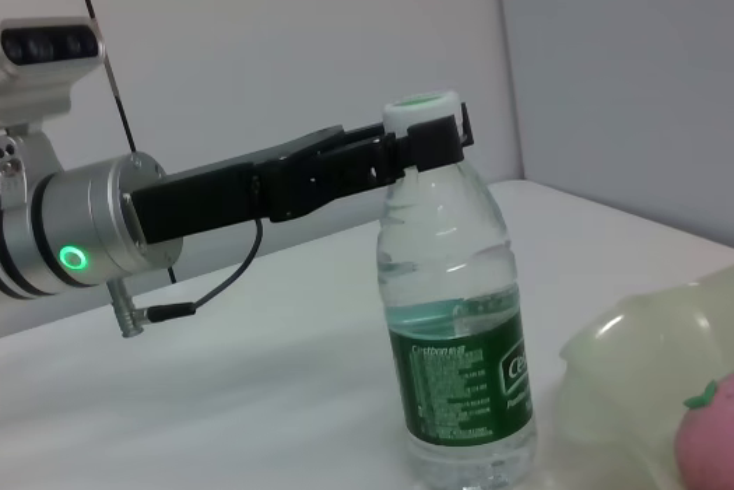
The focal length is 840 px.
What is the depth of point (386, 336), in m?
0.58
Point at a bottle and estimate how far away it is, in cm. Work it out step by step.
Position in the image: (446, 265)
Edges: (390, 334), (518, 311)
Apparent span = sqrt((518 - 390)^2 + (334 - 311)^2) = 130 px
Actual span: about 5.6 cm
Depth = focal length * actual span / apparent span = 840 * 5.6 / 130 = 36.2 cm
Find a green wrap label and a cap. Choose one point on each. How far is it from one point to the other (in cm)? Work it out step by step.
Green wrap label: at (464, 384), depth: about 36.5 cm
Cap: at (418, 109), depth: about 33.8 cm
Gap in the image plane: about 11.4 cm
Depth gap = 36.5 - 33.8 = 2.7 cm
Total distance = sqrt(gap in the image plane^2 + depth gap^2) = sqrt(11.4^2 + 2.7^2) = 11.7 cm
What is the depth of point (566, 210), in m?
0.73
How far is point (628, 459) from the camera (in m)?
0.32
